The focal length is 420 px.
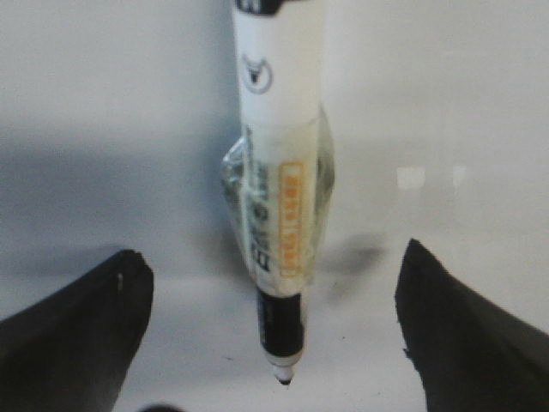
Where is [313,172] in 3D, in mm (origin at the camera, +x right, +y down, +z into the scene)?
(8, -3, 86)

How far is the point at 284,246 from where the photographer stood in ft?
0.312

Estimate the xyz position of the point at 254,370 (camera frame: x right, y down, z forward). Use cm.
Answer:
(-0.9, 7.9, 18.2)

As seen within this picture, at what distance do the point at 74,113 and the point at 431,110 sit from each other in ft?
0.280

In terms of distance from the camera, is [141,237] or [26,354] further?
[141,237]

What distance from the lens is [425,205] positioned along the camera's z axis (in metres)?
0.123

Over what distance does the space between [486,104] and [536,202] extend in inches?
1.61

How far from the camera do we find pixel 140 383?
18.3cm

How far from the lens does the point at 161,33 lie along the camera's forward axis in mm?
89

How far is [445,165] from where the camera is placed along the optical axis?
113mm

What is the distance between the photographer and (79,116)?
0.328 ft

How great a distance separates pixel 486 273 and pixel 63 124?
0.452 ft

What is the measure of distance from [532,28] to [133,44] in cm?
8.5

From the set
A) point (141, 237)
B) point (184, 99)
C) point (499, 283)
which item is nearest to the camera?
point (184, 99)

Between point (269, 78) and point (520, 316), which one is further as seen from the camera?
point (520, 316)

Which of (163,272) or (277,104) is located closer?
(277,104)

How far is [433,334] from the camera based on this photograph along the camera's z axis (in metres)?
0.094

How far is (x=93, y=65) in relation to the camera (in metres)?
0.092

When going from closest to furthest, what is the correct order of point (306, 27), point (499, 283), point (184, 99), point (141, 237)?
point (306, 27) < point (184, 99) < point (141, 237) < point (499, 283)

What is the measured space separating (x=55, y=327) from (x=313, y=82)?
63mm

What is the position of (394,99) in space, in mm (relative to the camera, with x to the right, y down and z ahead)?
(28, -21, 101)

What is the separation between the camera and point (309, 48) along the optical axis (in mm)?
69
